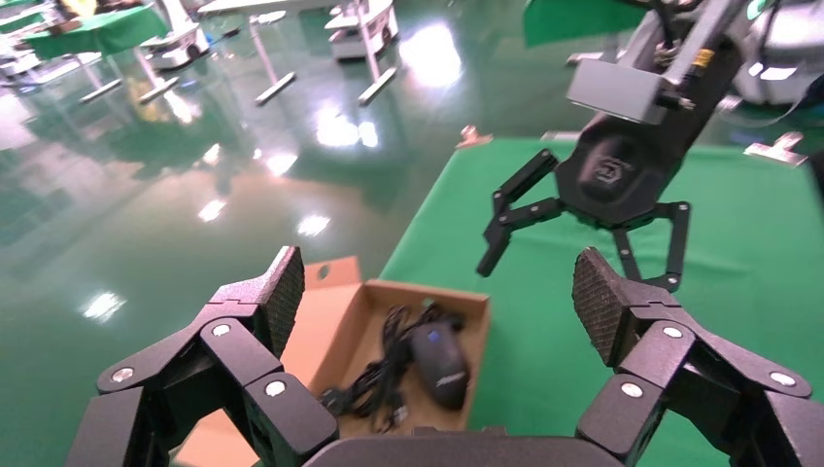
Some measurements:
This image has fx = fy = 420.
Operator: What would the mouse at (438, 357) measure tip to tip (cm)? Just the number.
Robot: 10.6
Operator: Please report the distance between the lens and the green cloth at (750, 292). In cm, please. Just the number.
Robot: 52.3
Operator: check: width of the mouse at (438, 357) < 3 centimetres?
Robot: No
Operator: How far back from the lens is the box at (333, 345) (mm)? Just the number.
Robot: 547
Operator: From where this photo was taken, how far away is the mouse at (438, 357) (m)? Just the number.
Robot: 0.492
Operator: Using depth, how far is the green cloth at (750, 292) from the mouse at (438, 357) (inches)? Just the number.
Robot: 15.7
